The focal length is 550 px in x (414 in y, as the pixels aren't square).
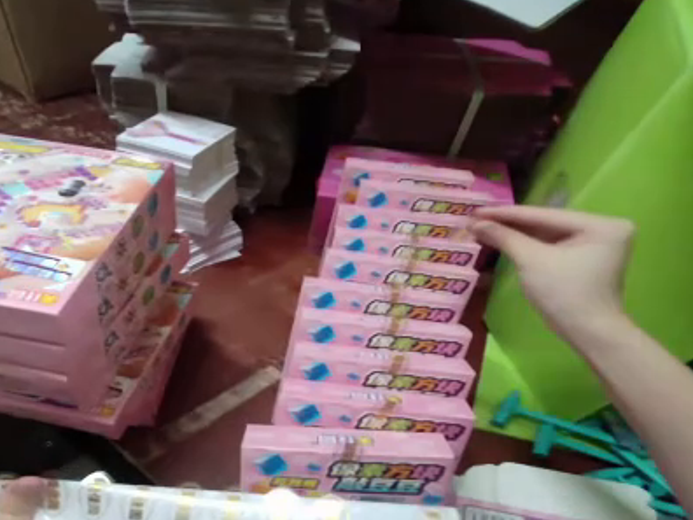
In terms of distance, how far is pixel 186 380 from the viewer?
0.535m

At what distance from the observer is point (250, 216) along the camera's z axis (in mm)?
767

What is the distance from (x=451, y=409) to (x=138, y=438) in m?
0.291

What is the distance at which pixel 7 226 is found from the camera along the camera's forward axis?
28.8 centimetres

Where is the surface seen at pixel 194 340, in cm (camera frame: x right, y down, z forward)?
(-16.3, 11.2, 57.0)

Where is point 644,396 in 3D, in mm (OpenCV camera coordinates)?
(161, 100, 316)

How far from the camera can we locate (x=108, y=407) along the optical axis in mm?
347

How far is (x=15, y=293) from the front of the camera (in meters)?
0.250

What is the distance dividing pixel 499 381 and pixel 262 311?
275mm

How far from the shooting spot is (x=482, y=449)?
532mm

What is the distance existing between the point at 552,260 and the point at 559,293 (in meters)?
0.026

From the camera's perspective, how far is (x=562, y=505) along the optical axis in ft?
1.495

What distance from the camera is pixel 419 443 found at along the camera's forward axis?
0.342 m

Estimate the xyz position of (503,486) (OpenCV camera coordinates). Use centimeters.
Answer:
(13.6, 25.8, 46.5)

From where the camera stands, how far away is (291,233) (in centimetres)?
77.0
